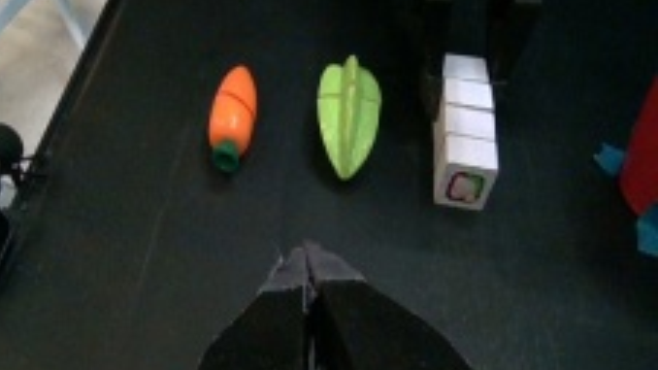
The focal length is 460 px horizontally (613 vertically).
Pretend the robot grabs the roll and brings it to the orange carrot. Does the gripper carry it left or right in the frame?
left
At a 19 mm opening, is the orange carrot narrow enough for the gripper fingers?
No
